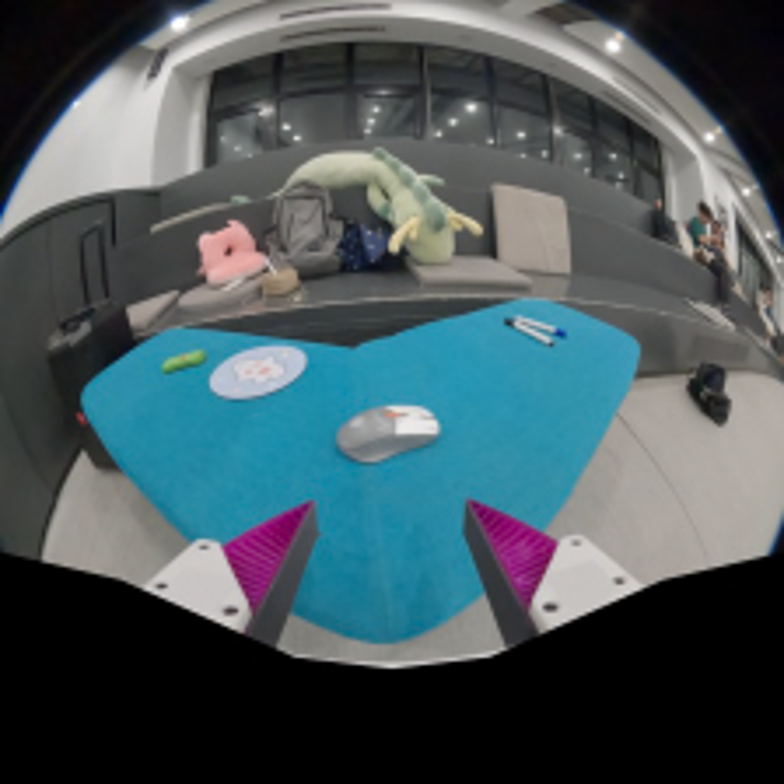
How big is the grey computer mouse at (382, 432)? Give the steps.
True size ≈ 12.3 cm
Opposite edges: (339, 448), (432, 415)
Apparent size = sqrt((432 - 339)^2 + (448 - 415)^2) = 99 px
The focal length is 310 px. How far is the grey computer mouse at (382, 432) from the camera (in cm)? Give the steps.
Distance from the camera = focal length * true size / apparent size = 310 * 12.3 / 99 = 38.5 cm
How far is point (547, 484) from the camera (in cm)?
32.3
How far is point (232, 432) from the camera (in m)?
0.407
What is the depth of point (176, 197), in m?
1.398
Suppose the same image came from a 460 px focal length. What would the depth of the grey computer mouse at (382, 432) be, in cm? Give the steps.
Distance from the camera = focal length * true size / apparent size = 460 * 12.3 / 99 = 57.2 cm
